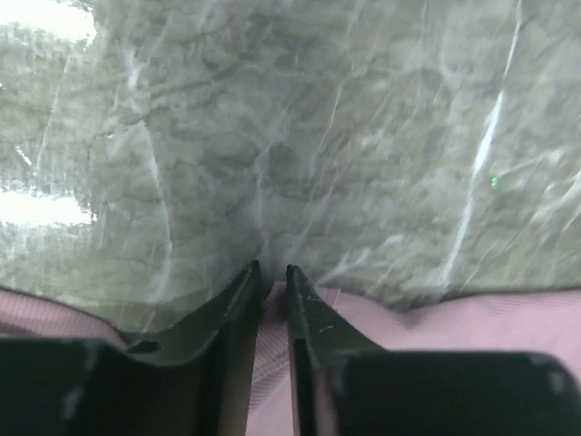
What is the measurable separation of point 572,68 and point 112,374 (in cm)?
19.0

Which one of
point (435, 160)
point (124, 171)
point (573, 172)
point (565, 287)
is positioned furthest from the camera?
point (565, 287)

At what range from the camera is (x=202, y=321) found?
0.089 meters

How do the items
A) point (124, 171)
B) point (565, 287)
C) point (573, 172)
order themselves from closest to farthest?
point (124, 171)
point (573, 172)
point (565, 287)

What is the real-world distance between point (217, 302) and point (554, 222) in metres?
0.170

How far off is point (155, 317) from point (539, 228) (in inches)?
6.90

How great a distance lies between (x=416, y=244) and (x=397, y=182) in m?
0.032

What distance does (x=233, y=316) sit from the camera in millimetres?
93

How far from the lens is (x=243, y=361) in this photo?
10.3cm

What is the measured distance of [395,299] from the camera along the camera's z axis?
0.180 meters

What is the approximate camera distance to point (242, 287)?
0.116 meters

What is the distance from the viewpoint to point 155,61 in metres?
0.115

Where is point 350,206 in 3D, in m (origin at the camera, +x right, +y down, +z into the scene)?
(0.023, -0.004, 0.153)

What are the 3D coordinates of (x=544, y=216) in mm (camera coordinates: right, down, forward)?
(118, -1, 187)

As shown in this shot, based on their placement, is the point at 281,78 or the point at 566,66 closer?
the point at 281,78

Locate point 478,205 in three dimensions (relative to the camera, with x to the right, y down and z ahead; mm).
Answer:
(80, -5, 172)

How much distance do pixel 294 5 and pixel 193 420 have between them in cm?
11.3

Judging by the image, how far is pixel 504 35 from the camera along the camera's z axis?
0.144 m

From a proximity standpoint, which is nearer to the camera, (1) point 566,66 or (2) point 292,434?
(1) point 566,66

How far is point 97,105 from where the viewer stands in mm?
115

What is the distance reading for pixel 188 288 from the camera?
0.482 feet

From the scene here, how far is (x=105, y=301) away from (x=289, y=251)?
0.223 ft

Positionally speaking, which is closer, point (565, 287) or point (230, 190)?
point (230, 190)
